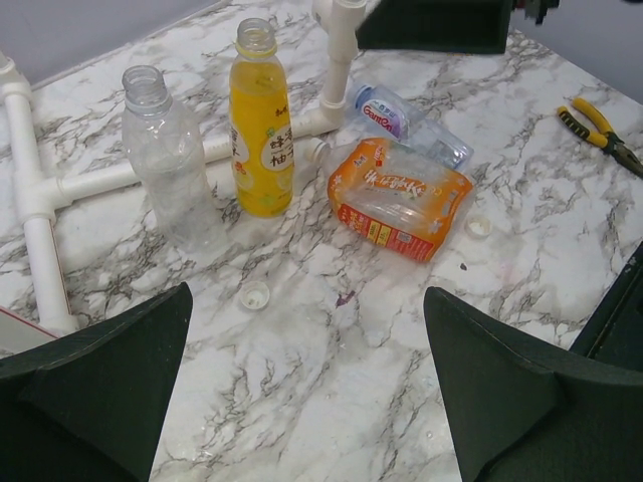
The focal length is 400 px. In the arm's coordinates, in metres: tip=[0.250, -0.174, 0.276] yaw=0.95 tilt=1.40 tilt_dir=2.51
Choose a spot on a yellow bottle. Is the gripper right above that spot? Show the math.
Yellow bottle: at (259, 112)
Spot straight below the gripper: (296, 401)
Error right in the image ≈ -0.040 m
Error up in the image ≈ 0.206 m
Image right, in the arm's axes = (cos(yaw), sin(yaw)) = (cos(0.95), sin(0.95)) = (0.582, 0.813)
Image up, in the arm's axes = (-sin(yaw), cos(yaw)) = (-0.813, 0.582)
Move = error right × image right + error up × image up = -0.040 × (0.582, 0.813) + 0.206 × (-0.813, 0.582) = (-0.191, 0.087) m
Target = tip + move = (0.250, -0.174) + (-0.191, 0.087) = (0.059, -0.087) m
Distance to move = √((-0.191)² + 0.087²) = 0.210 m
Lined up (within 0.02 m)? 0.210 ≥ 0.02, so no
